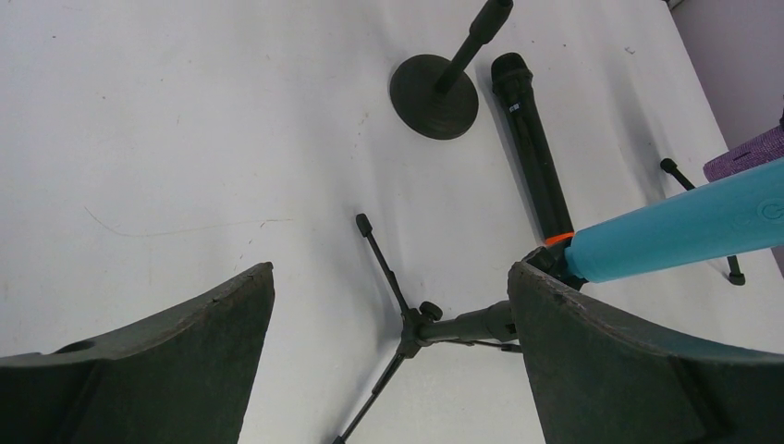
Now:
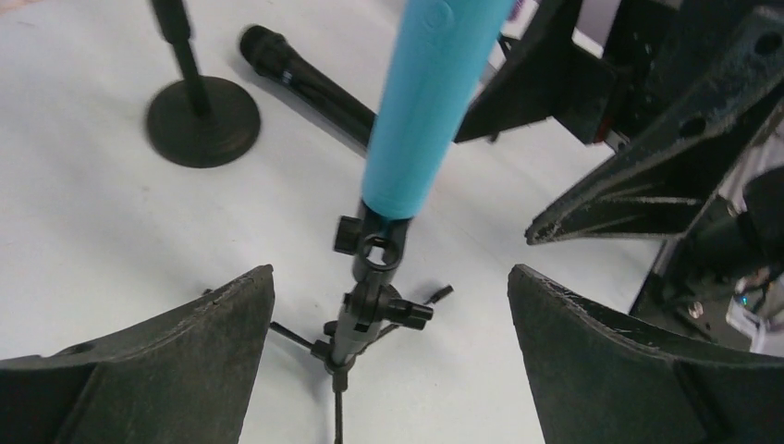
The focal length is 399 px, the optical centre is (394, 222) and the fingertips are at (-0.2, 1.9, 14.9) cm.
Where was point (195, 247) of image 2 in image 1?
[371, 179]
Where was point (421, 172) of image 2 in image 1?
[635, 266]
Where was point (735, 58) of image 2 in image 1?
out of view
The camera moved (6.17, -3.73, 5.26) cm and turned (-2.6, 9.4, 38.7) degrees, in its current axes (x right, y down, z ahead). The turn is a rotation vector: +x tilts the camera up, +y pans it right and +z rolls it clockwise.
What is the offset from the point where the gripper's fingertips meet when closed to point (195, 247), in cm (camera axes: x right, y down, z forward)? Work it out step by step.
Match in image 1: (371, 179)
Lens distortion: small
With the camera's turn undone = (371, 179) rotated by (2.6, -9.4, -38.7) degrees = (280, 207)
Parallax in x = 280 - 195 = 85 px
Pixels from centre = 280 - 394 = -114 px
Depth = (focal length · move right - pixels from centre · move ahead) / parallax = (399 · 6.17 - (-114) · 5.26) / 85 = (2461.83 - (-599.64)) / 85 = 3061.47 / 85 = 36.0 cm
Right of the camera ≈ -18.1 cm
Down from the camera ≈ 2.3 cm
From the fingertips = (right, down, depth) - fingertips = (-18.1, 2.3, 36.0) - (-0.2, 1.9, 14.9) = (-17.9, 0.4, 21.1) cm
If I closed now, would that point be between the fingertips? no
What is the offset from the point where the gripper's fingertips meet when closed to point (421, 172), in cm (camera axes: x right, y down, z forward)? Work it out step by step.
Match in image 1: (635, 266)
Lens distortion: small
With the camera's turn undone = (635, 266) rotated by (2.6, -9.4, -38.7) degrees = (529, 118)
Parallax in x = 529 - 421 = 108 px
Pixels from centre = 529 - 394 = 135 px
Depth = (focal length · move right - pixels from centre · move ahead) / parallax = (399 · 6.17 - 135 · 5.26) / 108 = (2461.83 - 710.1) / 108 = 1751.73 / 108 = 16.2 cm
Right of the camera = (x - centre x) · depth / focal length = (421 - 394) · 16.2 / 399 = 1.1 cm
Down from the camera = (y - centre y) · depth / focal length = (172 - 222) · 16.2 / 399 = -2.0 cm
From the fingertips = (right, down, depth) - fingertips = (1.1, -2.0, 16.2) - (-0.2, 1.9, 14.9) = (1.3, -3.9, 1.3) cm
If I closed now, would that point be between the fingertips? no
